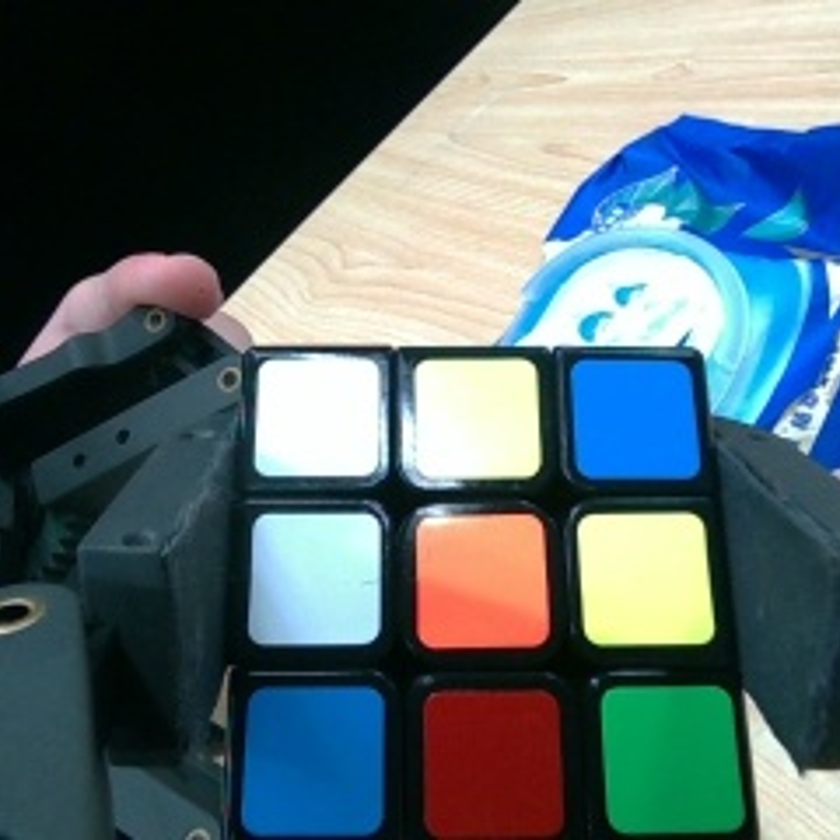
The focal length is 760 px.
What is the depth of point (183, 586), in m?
0.072
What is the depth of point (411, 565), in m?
0.091
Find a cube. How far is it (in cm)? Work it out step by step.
Location: (477, 586)
Edges: (236, 593), (726, 593)
Apparent size = 726 - 236 = 490 px
Physical size ≈ 5.8 cm
Distance = focal length · physical size / apparent size = 760 · 5.8 / 490 = 9.0 cm
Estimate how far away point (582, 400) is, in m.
0.097
